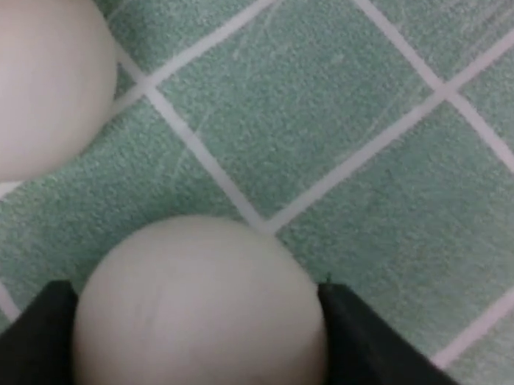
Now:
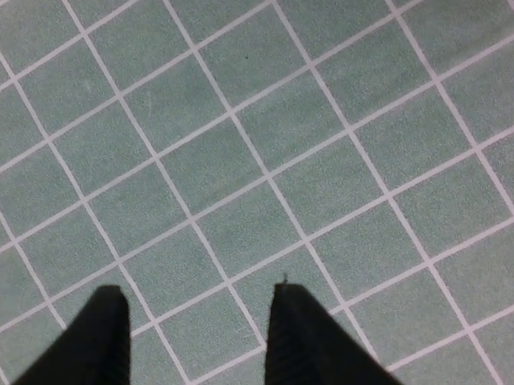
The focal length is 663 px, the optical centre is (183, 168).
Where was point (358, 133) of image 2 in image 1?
out of view
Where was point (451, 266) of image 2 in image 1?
out of view
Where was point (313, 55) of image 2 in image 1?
out of view
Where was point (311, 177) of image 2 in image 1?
out of view
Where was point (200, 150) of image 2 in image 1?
out of view
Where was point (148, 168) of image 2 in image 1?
out of view
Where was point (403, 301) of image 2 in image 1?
out of view
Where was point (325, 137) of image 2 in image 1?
out of view
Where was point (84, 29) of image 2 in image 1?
out of view
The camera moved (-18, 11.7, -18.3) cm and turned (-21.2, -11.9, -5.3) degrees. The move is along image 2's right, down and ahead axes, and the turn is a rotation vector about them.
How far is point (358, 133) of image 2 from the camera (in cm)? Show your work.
In image 1: out of view, so can't triangulate
Depth by eye ≈ 34.1 cm
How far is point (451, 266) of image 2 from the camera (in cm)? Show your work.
In image 1: out of view, so can't triangulate
Depth by eye ≈ 33.8 cm
